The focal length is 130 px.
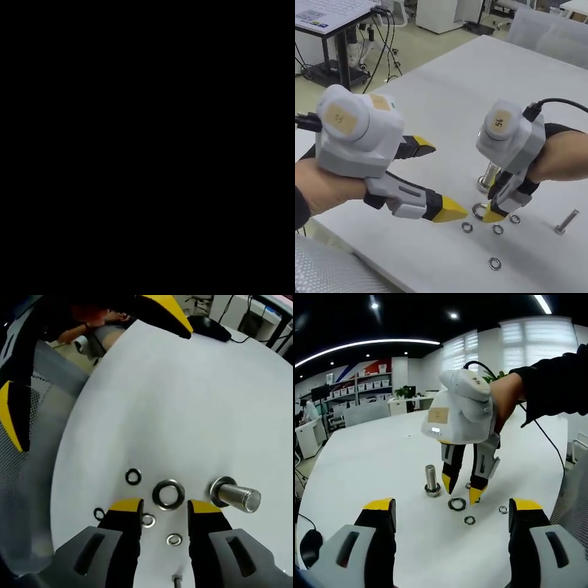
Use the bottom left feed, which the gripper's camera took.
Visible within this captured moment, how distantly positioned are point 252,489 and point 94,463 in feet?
0.547

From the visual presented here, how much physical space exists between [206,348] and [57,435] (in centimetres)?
29.6

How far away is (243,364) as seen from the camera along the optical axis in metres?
0.155

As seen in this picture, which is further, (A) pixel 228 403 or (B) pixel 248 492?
(A) pixel 228 403

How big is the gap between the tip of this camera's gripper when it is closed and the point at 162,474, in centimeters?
3.3

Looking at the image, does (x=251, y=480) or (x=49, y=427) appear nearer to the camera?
(x=251, y=480)

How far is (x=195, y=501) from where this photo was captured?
0.094 metres

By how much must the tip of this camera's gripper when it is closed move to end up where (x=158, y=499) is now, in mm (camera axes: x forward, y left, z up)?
(8, 5, 2)

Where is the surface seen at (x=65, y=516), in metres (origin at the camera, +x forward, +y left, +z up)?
(0.142, 0.125, -0.109)

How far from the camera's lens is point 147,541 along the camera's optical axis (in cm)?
12.2

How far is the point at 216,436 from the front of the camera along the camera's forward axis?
0.453 feet

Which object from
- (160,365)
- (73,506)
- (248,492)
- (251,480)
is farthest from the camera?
(160,365)

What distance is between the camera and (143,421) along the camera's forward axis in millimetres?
154

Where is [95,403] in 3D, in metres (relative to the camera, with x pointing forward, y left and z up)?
(0.171, 0.074, 0.054)

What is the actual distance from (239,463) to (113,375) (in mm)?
215

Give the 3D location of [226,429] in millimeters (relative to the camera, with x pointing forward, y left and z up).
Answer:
(138, -98, 15)

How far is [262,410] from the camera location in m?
0.135

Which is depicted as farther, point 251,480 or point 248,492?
point 251,480

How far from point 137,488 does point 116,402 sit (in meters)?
0.112

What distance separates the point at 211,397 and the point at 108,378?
15.3cm

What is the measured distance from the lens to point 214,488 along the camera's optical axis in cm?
11.3

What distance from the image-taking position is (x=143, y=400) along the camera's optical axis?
161mm

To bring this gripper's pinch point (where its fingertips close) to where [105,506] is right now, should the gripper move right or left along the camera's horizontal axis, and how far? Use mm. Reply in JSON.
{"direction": "left", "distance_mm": 68}

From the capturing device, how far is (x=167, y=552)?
4.54 inches

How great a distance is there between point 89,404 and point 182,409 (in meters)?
0.131

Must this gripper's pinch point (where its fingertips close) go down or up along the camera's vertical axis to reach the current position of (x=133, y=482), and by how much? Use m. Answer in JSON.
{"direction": "up", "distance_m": 0.019}

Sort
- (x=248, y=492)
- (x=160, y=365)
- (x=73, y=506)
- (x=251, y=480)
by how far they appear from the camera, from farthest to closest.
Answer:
(x=160, y=365), (x=73, y=506), (x=251, y=480), (x=248, y=492)
